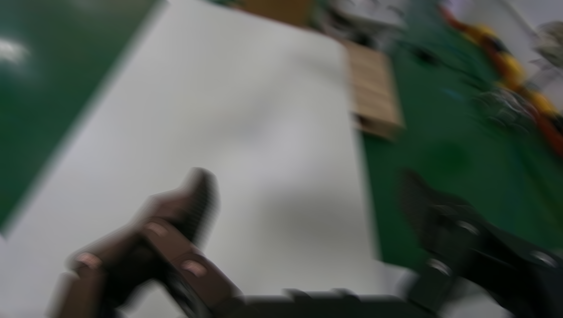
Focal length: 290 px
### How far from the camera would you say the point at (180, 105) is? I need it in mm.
588 mm

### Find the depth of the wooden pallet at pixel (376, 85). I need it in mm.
1576 mm

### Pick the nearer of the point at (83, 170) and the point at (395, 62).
The point at (83, 170)

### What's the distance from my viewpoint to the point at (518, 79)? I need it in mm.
2088 mm

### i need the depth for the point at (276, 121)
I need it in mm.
635 mm

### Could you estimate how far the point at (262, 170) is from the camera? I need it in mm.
549 mm

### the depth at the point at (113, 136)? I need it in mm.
506 mm

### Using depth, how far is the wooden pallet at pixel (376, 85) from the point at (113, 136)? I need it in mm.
1394 mm

